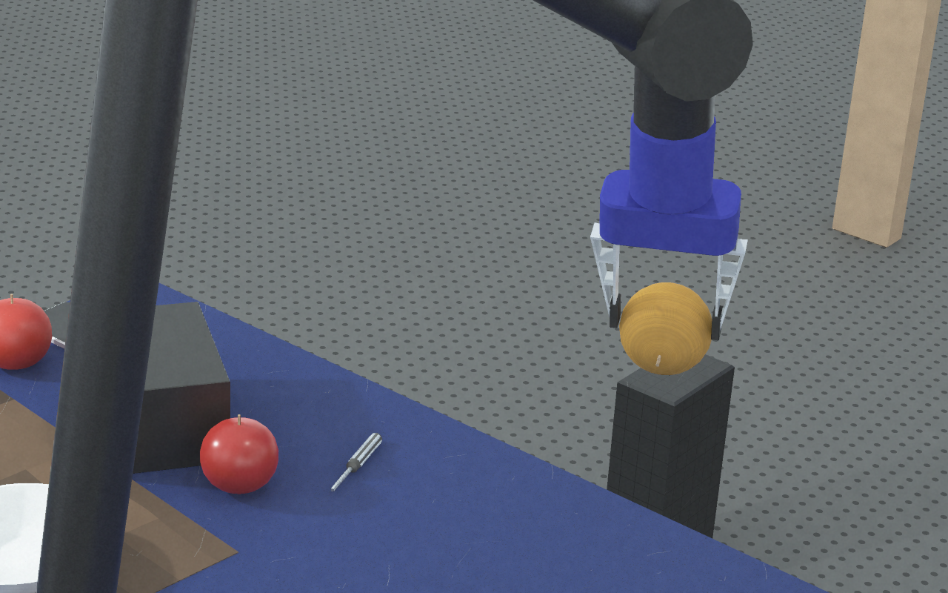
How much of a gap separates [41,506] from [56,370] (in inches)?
11.59

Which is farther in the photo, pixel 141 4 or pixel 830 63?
pixel 830 63

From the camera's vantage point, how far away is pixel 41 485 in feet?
5.731

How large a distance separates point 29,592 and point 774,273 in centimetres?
264.5

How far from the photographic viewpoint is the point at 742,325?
151.30 inches

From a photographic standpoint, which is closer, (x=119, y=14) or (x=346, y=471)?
(x=119, y=14)

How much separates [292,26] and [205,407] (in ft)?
11.720

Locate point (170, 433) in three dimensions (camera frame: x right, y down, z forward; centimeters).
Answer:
(-28.8, 13.0, 183.4)

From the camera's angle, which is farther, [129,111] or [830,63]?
[830,63]

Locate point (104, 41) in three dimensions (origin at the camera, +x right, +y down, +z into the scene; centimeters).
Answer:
(-22.7, -15.7, 118.6)

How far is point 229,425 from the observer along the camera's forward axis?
180.2cm

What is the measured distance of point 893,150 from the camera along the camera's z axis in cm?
411.3

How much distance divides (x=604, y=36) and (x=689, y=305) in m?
0.249

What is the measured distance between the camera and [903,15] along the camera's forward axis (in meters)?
3.995

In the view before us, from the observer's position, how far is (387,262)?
4.017 m

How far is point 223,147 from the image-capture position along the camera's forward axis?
14.814ft

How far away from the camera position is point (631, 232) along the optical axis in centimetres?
135.9
